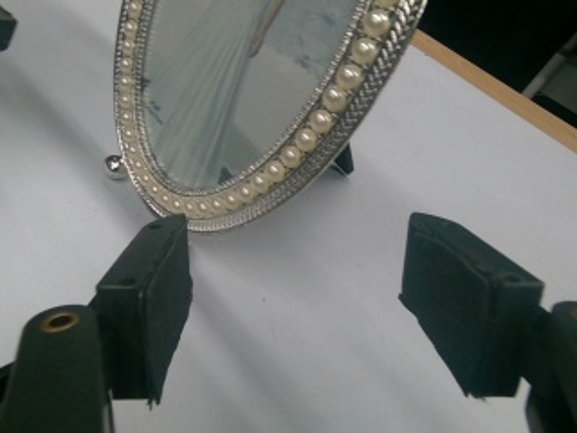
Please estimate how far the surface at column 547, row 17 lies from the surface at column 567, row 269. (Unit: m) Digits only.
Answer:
1.536
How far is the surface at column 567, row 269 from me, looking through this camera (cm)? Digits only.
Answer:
25.1
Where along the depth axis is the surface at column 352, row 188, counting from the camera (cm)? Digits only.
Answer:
23.8
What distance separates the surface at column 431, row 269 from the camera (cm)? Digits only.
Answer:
8.9
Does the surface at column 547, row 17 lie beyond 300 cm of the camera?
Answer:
No
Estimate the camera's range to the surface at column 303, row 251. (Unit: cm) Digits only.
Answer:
19.8
